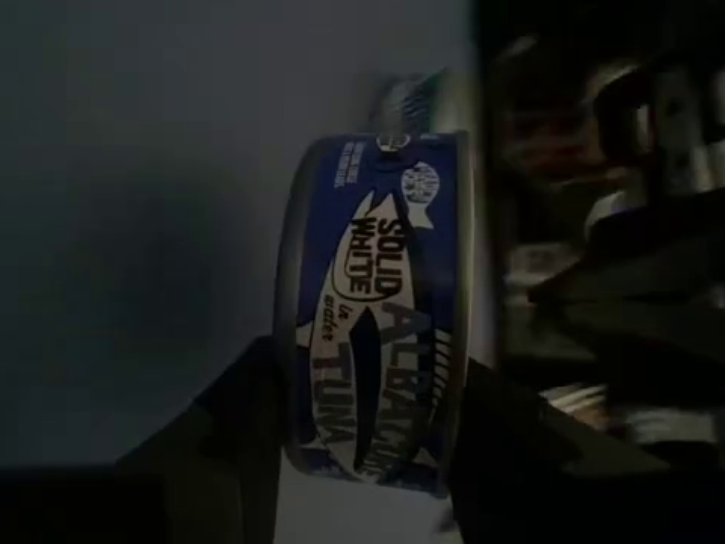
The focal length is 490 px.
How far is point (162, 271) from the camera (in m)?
0.136
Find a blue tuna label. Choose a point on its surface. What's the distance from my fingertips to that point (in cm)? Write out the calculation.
Where the fingertips would meet: pixel (356, 361), depth ≈ 11.0 cm
Blue tuna label: pixel (376, 304), depth ≈ 8.2 cm
Forward = object depth − fingertip depth = 8.2 − 11.0 = -2.8 cm
Right of the fingertips ≈ 0.1 cm
Down from the fingertips ≈ -1.4 cm
Distance = √(forward² + right² + down²) = √((-2.8)² + 0.1² + (-1.4)²) = 3.1 cm
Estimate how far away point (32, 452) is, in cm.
10.4
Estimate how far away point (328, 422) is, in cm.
8.7
